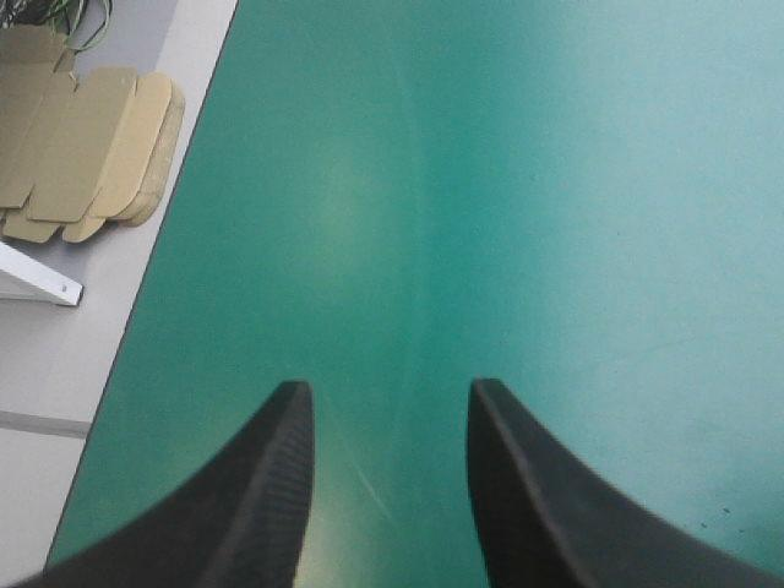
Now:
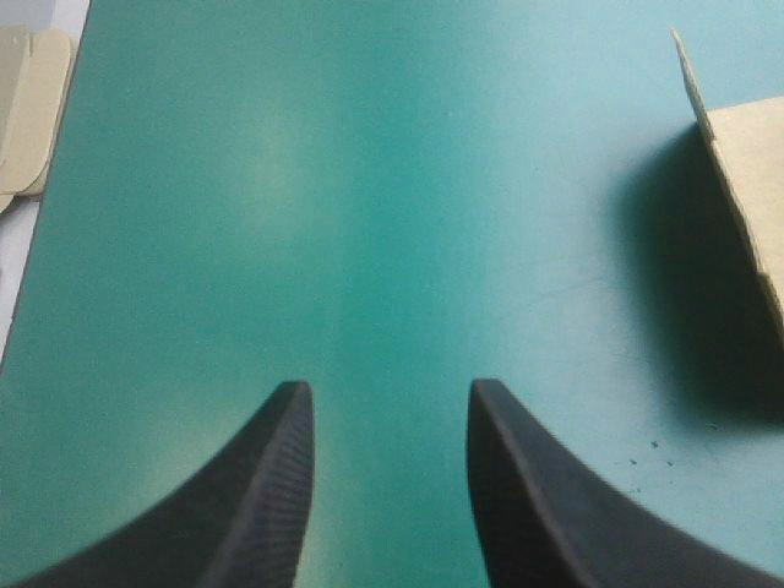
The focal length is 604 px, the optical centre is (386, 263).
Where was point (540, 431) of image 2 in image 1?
on the gripper
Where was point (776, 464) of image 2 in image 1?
out of view
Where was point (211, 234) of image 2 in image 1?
[306, 269]
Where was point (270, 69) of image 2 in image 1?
[371, 125]
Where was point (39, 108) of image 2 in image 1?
[138, 142]
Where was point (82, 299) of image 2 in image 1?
[188, 318]
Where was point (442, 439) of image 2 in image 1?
hidden
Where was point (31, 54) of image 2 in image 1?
[135, 93]
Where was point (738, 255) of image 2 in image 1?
out of view
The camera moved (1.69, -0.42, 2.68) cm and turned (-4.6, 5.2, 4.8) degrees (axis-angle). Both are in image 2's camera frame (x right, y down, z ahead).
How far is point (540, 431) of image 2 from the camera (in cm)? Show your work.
Same point in image 1: it moves with the camera, so can't triangulate
Depth by eye: about 9.5 cm
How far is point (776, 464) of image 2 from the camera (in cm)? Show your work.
Same point in image 1: out of view, so can't triangulate
Depth by eye: about 28.9 cm
